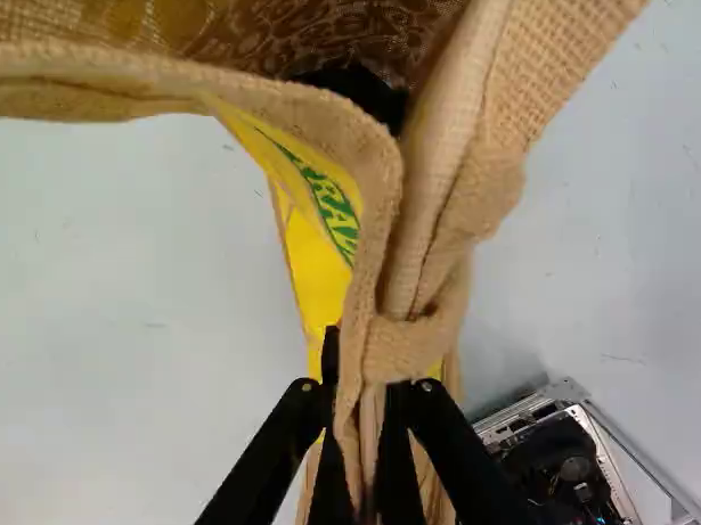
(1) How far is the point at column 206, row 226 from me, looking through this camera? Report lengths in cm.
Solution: 52.6
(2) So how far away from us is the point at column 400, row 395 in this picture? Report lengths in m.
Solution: 0.121
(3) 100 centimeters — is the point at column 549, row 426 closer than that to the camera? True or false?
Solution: true
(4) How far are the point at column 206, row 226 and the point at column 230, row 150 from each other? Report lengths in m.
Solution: 0.143
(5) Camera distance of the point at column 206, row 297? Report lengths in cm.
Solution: 55.5
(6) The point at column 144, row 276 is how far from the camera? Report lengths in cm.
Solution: 55.6
